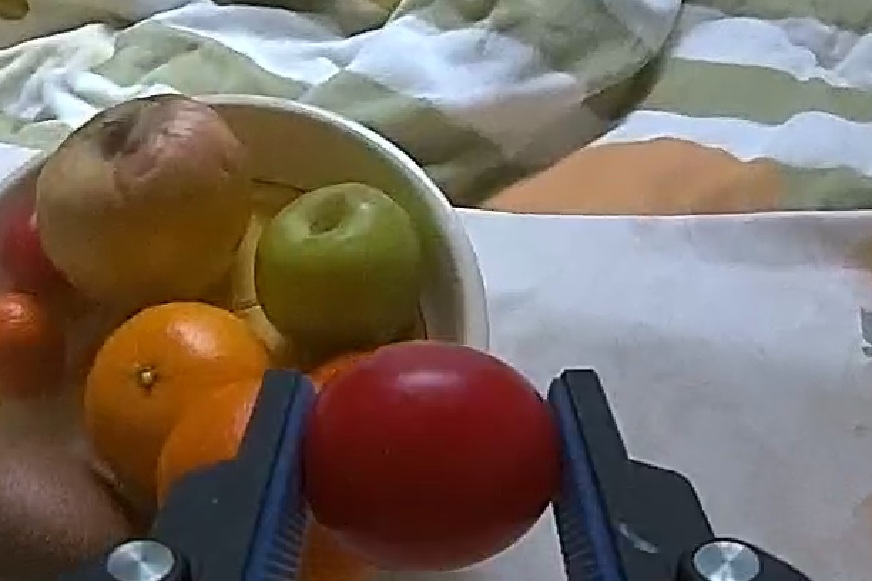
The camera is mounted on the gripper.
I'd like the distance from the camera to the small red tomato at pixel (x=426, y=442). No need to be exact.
10 centimeters

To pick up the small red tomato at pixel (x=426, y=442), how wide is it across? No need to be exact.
3 centimeters

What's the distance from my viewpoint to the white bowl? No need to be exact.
31 centimeters

